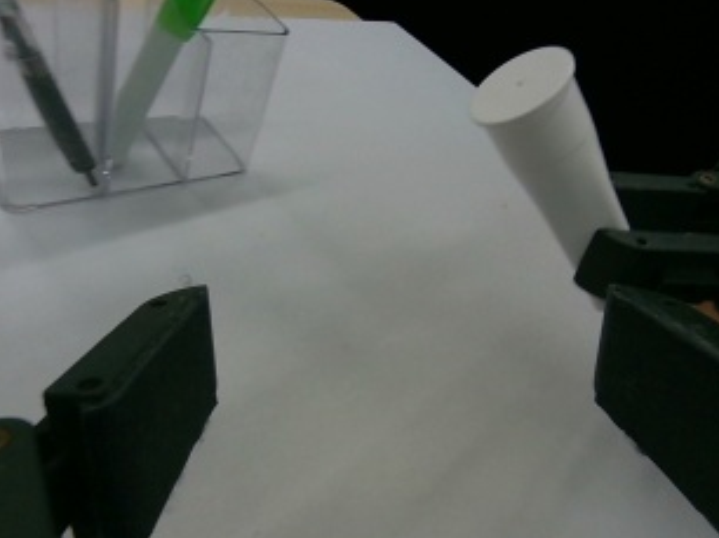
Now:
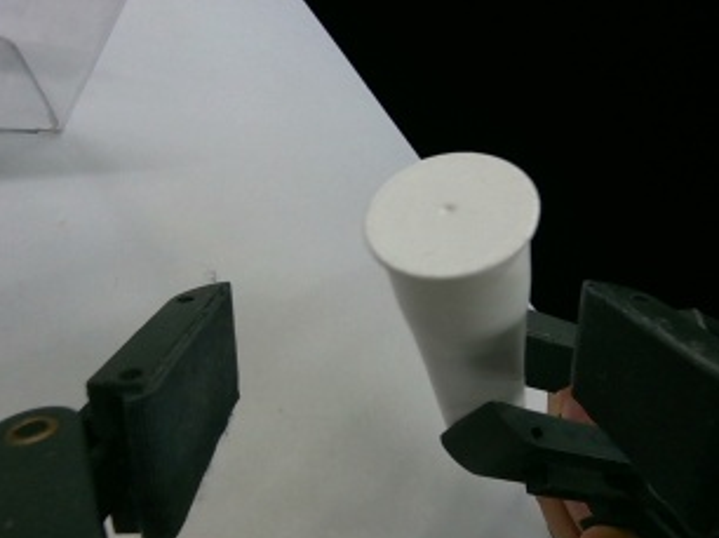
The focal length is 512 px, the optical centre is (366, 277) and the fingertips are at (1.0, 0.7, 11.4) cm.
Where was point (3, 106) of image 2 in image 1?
[205, 161]
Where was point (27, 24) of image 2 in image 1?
[215, 101]
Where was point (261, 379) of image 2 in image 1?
[416, 323]
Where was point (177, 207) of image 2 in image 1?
[337, 208]
